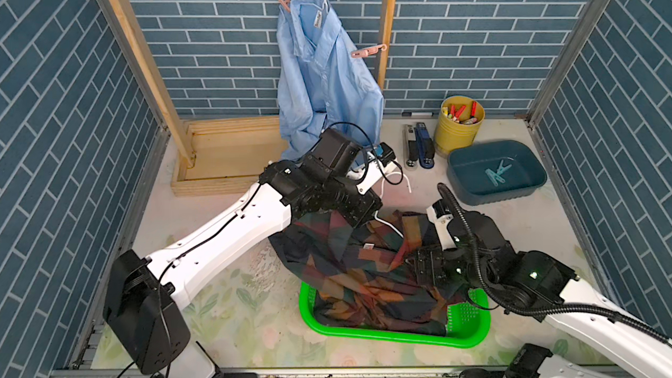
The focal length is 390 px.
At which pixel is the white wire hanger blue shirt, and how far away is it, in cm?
(326, 7), 77.8 cm
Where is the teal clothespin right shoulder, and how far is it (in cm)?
(496, 177), 107.7 cm
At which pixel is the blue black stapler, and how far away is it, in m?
(425, 145), 1.109 m
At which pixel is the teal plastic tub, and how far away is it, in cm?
(478, 173), 110.0 cm
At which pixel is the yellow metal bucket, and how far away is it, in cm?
(459, 118), 109.3 cm
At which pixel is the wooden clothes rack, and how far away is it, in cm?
(214, 155), 113.6 cm
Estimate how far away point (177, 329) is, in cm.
44.2
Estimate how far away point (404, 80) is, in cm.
116.3
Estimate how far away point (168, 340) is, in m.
0.44
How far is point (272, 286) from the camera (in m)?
0.89
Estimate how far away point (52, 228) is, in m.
0.78
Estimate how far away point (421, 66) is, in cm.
111.6
